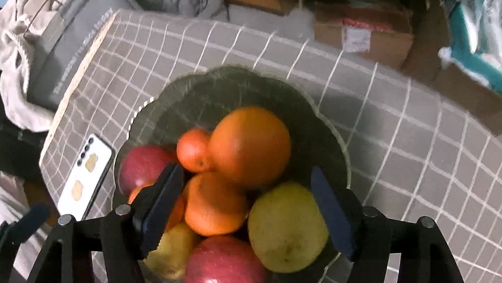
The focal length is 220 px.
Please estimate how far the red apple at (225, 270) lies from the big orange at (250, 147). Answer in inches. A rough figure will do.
Approximately 4 inches.

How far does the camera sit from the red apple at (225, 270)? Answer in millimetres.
Approximately 124 millimetres.

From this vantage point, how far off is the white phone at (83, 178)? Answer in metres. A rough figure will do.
Approximately 0.27 metres.

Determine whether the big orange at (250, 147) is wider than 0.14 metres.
No.

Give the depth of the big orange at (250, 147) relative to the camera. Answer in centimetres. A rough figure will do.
Approximately 16 centimetres.

